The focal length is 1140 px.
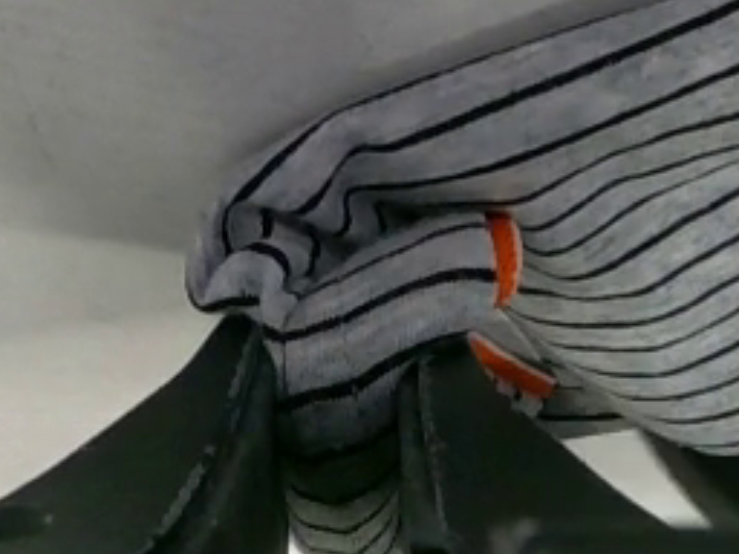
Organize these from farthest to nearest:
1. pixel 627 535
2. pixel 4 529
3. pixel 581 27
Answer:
pixel 581 27, pixel 4 529, pixel 627 535

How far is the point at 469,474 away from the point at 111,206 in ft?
0.219

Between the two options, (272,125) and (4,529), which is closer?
(4,529)

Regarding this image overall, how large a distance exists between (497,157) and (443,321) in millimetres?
20

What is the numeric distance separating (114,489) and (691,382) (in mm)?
104

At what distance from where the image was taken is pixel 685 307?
15.4 cm

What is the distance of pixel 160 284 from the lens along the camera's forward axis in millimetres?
152

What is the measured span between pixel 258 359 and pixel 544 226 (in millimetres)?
45

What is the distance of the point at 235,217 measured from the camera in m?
0.137

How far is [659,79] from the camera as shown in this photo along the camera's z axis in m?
0.126

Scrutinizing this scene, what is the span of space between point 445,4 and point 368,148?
0.021m

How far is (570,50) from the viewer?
0.123m

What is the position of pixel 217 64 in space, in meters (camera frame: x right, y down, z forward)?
(-0.016, -0.022, 0.117)

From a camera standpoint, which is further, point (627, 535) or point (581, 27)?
point (581, 27)

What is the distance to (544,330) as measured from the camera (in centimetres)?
15.8

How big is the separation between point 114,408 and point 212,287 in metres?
0.051

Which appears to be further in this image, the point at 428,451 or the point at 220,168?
the point at 220,168

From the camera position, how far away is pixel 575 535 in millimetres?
34

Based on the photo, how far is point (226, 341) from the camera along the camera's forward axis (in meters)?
0.119

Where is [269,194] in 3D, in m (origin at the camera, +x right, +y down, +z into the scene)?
(-0.012, -0.010, 0.134)

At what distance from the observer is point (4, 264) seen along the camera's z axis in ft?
0.462

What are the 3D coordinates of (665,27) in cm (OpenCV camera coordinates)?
(3.3, -2.8, 12.3)

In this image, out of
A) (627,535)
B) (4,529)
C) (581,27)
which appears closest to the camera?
(627,535)
